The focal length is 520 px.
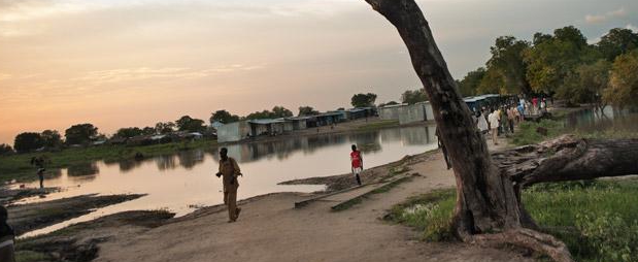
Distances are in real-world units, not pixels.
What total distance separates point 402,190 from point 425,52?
7.50m

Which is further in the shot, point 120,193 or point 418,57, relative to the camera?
point 120,193

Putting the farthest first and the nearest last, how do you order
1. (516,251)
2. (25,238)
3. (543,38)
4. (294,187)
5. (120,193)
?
(543,38)
(120,193)
(294,187)
(25,238)
(516,251)

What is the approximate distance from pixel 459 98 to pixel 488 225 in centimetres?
182

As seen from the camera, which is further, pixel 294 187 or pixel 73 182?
pixel 73 182

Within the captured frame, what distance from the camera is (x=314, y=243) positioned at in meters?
8.71

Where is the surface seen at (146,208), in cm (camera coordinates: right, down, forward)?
(-733, 332, 2260)

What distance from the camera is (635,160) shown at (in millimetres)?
7599

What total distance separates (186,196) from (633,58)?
37.5 meters

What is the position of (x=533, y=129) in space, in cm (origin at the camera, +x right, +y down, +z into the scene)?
(1174, -8, 2837)

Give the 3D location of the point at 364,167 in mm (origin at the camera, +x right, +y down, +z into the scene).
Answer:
(2525, 2032, 29065)

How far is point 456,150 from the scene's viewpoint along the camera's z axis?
7.38 metres

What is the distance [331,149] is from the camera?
49530mm

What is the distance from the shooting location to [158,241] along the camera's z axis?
11.9m

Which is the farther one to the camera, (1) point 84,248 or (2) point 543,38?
(2) point 543,38

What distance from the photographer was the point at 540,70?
62761 millimetres

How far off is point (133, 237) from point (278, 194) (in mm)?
6237

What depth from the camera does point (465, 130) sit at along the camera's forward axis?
728 cm

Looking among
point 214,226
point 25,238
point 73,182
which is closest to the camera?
point 214,226

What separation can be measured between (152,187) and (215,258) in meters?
25.5

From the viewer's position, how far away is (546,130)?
88.1ft

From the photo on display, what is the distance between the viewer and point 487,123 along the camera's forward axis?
25807 mm

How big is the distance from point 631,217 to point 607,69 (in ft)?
166
